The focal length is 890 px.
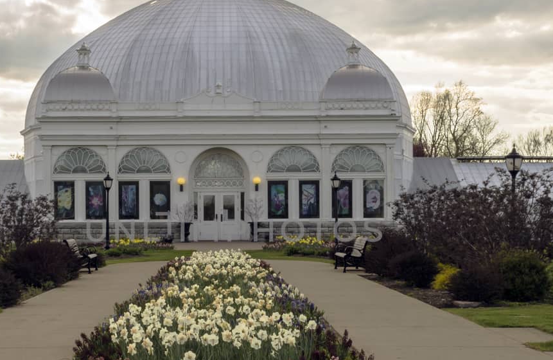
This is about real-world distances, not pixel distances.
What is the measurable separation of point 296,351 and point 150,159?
4344 cm

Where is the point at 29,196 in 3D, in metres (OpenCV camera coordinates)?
(-15.14, 0.99, 54.21)

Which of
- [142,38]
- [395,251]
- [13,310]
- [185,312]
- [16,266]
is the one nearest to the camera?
[185,312]

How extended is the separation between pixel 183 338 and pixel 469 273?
10.2 m

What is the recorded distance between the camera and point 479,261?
2031cm

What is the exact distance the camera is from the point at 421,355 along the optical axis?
10.6 m

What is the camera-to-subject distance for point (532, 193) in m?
22.5

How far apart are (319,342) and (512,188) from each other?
12521mm

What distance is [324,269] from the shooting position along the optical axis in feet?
92.1

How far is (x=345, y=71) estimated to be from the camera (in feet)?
178

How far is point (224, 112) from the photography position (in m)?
52.3

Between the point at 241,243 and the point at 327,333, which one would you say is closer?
the point at 327,333

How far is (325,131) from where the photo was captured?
51.8 meters

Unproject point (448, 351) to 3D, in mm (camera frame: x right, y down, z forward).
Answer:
(2098, 2097, 10921)

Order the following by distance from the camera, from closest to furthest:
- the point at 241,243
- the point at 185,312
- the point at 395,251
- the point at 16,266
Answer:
the point at 185,312, the point at 16,266, the point at 395,251, the point at 241,243

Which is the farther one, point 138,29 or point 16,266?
point 138,29

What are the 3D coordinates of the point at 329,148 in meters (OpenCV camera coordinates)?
(3.05, -1.78, 51.79)

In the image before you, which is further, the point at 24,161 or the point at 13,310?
the point at 24,161

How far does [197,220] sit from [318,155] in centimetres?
794

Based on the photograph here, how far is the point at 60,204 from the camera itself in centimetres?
5020

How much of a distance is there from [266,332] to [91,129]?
4270 cm

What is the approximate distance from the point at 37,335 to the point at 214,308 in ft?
8.15

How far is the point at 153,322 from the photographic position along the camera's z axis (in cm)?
956
